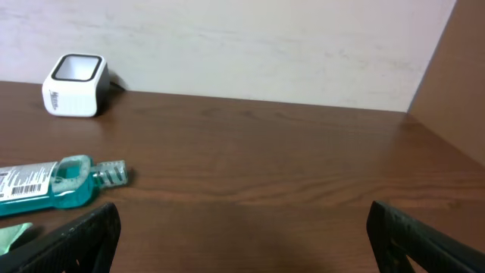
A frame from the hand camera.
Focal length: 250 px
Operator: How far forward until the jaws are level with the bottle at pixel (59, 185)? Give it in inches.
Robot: About 5.6 in along the axis.
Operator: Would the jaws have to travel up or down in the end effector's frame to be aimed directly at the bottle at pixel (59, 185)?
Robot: To aim directly at the bottle at pixel (59, 185), the end effector must shift, in its own frame, down.
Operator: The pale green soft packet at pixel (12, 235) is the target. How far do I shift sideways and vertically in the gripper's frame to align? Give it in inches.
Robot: Move 8.3 in to the left and 4.2 in down.
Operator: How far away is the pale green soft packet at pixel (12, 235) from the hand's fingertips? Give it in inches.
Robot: 9.9 in.
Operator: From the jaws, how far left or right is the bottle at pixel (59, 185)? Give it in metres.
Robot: That's 0.195 m to the left.
